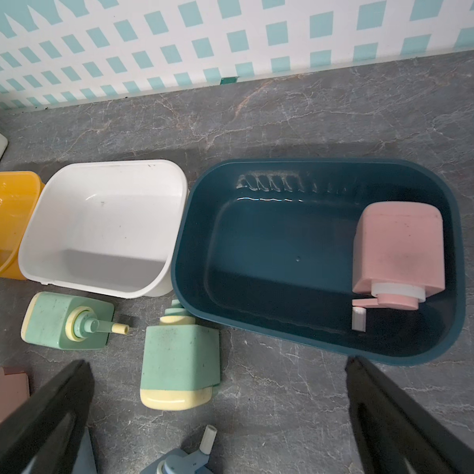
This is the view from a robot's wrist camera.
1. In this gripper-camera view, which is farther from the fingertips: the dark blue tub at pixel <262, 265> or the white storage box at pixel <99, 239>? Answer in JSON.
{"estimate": "white storage box"}
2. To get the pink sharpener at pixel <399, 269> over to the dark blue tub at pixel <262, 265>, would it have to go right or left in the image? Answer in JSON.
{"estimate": "left"}
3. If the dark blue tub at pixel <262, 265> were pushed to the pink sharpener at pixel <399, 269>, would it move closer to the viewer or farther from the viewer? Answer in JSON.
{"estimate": "closer"}
